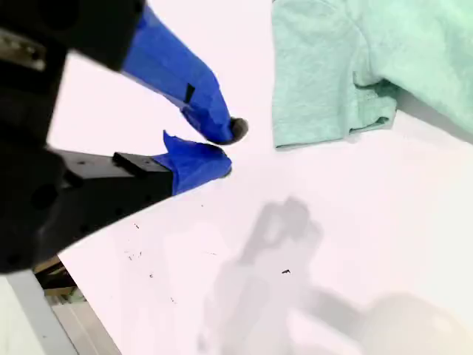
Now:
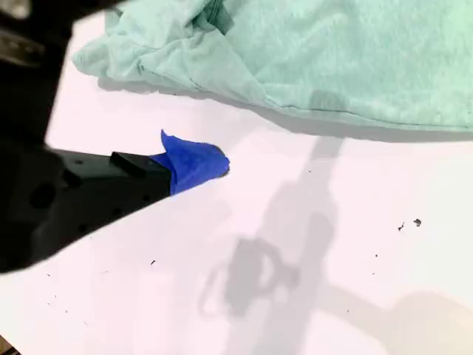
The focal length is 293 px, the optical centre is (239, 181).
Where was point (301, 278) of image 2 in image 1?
out of view
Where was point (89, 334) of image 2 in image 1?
[173, 315]
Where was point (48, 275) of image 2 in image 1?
[132, 226]
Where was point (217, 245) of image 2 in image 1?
[415, 282]
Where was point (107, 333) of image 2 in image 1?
[198, 325]
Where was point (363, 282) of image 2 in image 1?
out of view
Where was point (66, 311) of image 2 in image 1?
[148, 277]
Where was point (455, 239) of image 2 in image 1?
out of view
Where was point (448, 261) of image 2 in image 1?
out of view
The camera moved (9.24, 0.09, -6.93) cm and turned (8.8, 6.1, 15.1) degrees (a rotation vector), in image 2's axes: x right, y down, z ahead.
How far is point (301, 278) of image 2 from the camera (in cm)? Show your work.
In image 1: out of view, so can't triangulate
Depth by eye: about 16.8 cm
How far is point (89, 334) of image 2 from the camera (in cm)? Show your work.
In image 1: (173, 315)
Lens distortion: small
With the camera's turn undone = (173, 315) rotated by (-8.8, -6.1, -15.1) degrees = (180, 397)
Parallax in x = 180 - 89 = 91 px
Pixels from centre = 180 - 239 = -59 px
Depth = (focal length * move right - pixels from centre * move ahead) / parallax = (293 * 9.24 - (-59) * (-6.93)) / 91 = (2707.32 - 408.87) / 91 = 2298.45 / 91 = 25.3 cm
